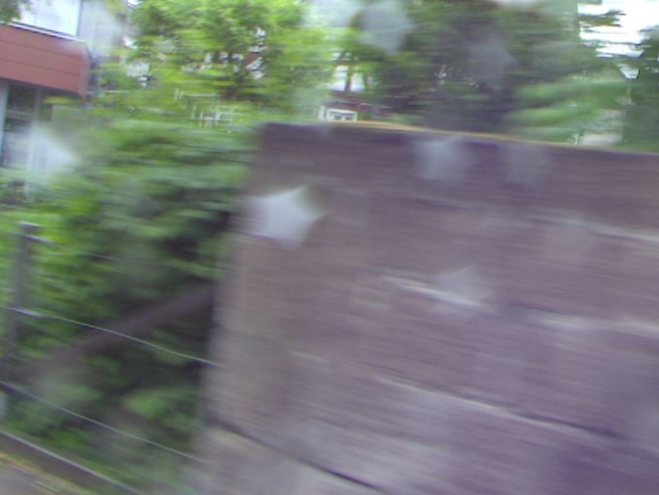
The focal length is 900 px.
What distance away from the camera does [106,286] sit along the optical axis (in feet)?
15.2

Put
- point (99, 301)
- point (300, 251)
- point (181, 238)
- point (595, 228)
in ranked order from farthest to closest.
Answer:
point (99, 301) > point (181, 238) > point (300, 251) > point (595, 228)

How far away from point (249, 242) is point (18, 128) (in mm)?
22026

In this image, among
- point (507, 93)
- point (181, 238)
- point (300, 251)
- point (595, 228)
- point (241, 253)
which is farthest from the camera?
point (507, 93)

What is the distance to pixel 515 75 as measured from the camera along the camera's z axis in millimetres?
6047

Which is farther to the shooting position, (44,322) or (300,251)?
(44,322)

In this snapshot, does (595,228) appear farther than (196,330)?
No

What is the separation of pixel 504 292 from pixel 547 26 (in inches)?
113

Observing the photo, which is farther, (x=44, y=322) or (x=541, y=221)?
(x=44, y=322)

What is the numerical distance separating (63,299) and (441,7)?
3107mm

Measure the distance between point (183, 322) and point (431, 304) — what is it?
5.77ft

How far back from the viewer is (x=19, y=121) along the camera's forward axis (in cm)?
2952

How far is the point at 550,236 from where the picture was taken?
2.82 m

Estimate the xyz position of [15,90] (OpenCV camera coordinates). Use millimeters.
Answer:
(-8426, -4197, 26739)

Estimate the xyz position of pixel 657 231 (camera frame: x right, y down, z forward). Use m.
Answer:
(0.98, -0.04, 2.58)

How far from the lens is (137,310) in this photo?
516 centimetres

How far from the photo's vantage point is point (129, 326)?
16.2ft

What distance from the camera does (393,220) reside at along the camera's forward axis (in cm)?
324

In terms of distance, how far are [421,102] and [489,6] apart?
0.75 meters

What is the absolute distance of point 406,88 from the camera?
6.03m

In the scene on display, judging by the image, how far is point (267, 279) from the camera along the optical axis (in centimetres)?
366

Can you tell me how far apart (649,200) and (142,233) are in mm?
2326

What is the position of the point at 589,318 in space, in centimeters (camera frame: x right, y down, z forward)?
(81, 22, 272)
